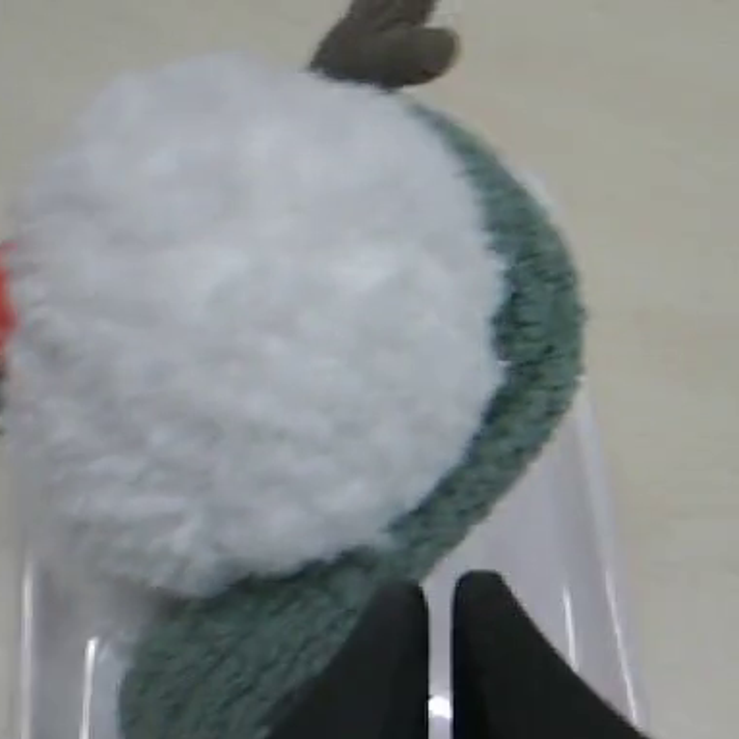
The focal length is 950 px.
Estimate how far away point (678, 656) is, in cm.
33.1
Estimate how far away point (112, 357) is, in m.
0.162
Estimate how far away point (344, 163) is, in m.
0.173
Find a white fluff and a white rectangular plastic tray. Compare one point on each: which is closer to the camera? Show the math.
White fluff: at (255, 271), depth ≈ 16.5 cm
White rectangular plastic tray: at (547, 539), depth ≈ 34.1 cm
Comparison: 16.5 < 34.1
Closer to the camera: white fluff
